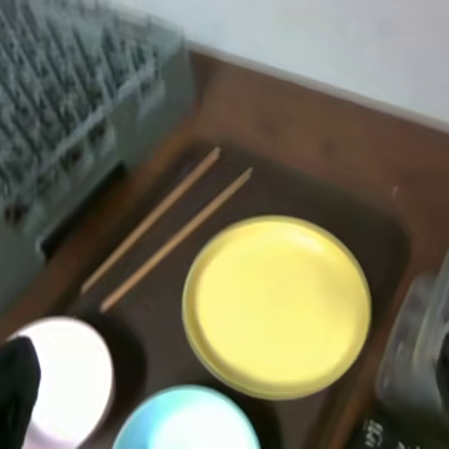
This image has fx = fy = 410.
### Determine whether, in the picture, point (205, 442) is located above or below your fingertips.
Below.

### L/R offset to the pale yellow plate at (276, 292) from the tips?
Right: 4.7 centimeters.

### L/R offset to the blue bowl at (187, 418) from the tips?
Left: 3.8 centimeters.

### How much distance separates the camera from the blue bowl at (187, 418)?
35.1 centimeters.

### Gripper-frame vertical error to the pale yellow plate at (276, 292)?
Down: 17.3 centimeters.

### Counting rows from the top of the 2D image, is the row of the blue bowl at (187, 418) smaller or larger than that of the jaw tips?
Larger.

